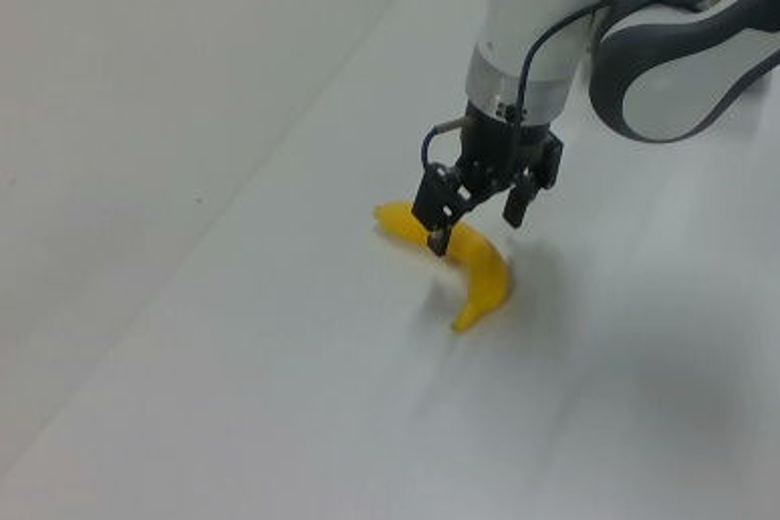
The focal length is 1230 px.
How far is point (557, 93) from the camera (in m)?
1.001
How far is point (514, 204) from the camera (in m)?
1.166
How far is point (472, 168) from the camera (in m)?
1.066
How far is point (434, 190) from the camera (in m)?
1.063
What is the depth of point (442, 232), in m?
1.112
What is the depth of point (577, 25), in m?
0.953
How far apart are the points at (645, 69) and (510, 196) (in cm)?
31.2
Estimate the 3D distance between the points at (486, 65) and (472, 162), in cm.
10.3
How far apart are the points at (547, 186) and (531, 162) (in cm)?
9.8
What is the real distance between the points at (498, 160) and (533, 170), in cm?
11.8
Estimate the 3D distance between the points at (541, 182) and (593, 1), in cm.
24.6
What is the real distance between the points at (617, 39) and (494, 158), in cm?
18.6
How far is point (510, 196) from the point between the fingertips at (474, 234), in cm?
5.1
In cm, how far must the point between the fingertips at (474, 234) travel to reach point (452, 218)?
7.0
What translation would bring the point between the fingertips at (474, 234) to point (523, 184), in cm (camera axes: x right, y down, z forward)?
4.2, -4.6, -4.3
